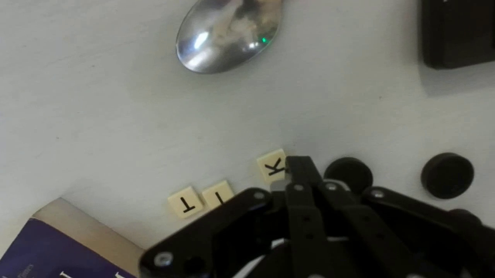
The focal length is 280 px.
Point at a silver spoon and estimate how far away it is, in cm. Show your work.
Location: (227, 36)
Edge pixels: (176, 36), (274, 36)
Size in pixels = 274 - 176 = 98 px
True size ≈ 5.1 cm
Depth = focal length * true size / size in pixels = 280 * 5.1 / 98 = 14.6 cm
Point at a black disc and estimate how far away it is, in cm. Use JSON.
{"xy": [350, 174], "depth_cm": 18.5}
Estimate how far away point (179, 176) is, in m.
0.190
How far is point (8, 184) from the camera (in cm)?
18.9
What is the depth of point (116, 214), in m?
0.197
